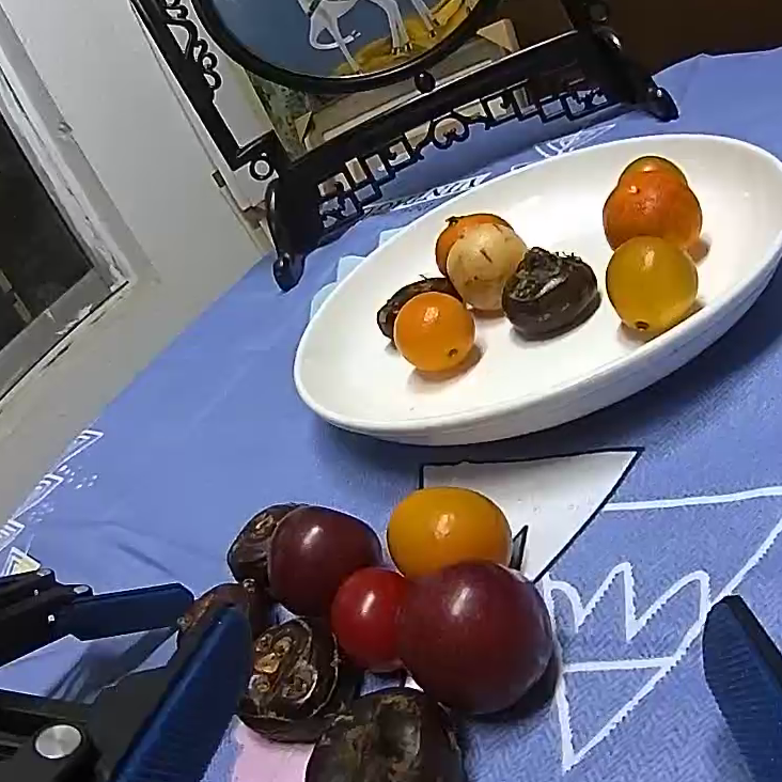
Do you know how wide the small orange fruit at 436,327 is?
Approximately 3.7 centimeters
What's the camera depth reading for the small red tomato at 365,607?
Approximately 18.4 centimeters
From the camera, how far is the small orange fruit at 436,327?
Approximately 28.8 centimeters
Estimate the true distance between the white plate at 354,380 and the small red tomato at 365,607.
Approximately 16.4 centimeters
